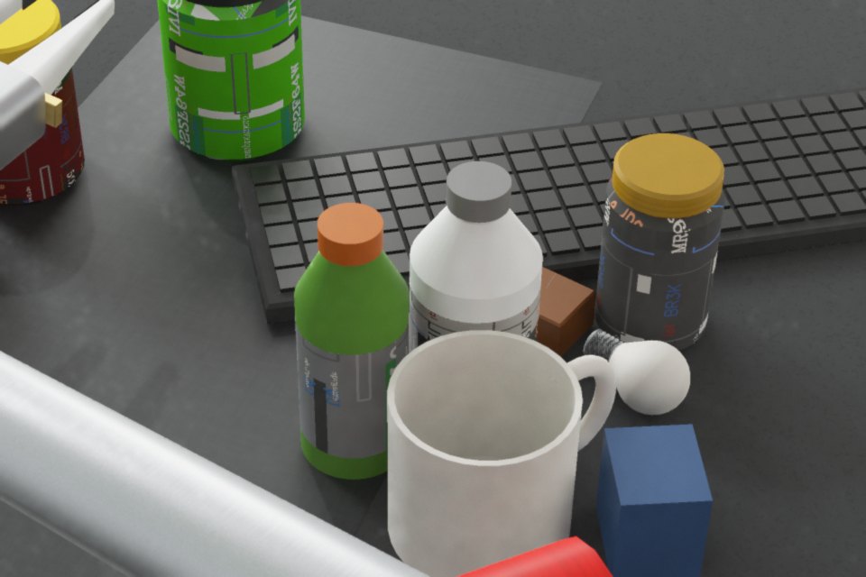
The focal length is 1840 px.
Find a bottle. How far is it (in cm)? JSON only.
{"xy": [349, 343], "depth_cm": 84.7}
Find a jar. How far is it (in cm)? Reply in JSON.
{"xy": [659, 241], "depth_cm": 92.1}
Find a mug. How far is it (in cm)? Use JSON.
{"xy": [485, 420], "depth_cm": 89.8}
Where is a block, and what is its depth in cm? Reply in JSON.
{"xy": [653, 501], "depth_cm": 82.5}
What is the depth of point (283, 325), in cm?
99.2
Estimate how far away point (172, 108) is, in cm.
109.5
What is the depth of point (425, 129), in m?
1.13
